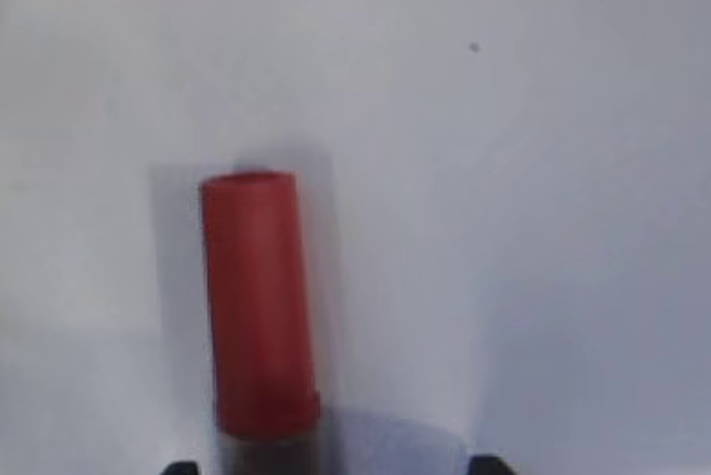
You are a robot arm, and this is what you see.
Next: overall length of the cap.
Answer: Approximately 3.3 centimeters
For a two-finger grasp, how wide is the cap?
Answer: Approximately 1.2 centimeters
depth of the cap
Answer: Approximately 11.0 centimeters
